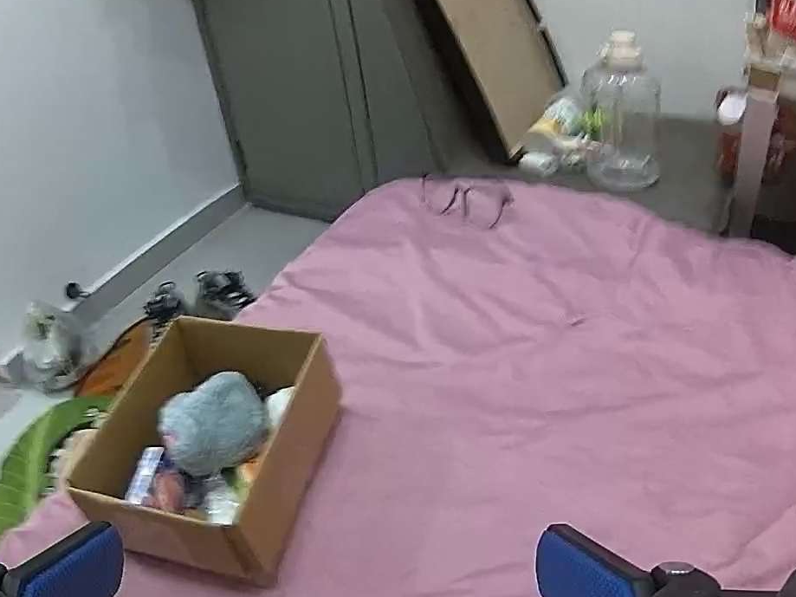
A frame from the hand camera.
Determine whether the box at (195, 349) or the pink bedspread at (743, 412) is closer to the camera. the pink bedspread
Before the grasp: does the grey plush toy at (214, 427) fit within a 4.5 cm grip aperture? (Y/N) N
